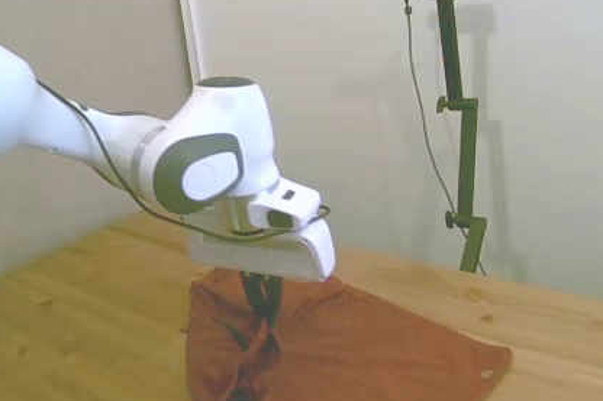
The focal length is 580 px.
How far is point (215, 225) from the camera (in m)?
0.74
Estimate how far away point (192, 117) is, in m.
0.62
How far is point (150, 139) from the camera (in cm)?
62.1
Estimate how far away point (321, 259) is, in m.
0.68
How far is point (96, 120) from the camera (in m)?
0.66
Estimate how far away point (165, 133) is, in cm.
61.3
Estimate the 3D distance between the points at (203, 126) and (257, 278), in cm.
24.1
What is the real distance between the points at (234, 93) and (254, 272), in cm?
25.2
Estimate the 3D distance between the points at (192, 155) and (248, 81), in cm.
11.5
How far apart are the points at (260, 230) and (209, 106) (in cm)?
17.2
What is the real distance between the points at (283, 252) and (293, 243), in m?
0.02
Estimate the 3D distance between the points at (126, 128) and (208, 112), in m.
0.11
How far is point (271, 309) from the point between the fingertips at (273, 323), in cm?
3.6
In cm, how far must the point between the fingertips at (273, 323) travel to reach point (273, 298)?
5.3
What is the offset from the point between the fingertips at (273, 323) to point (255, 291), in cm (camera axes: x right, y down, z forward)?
-2.4, -4.9, -2.3
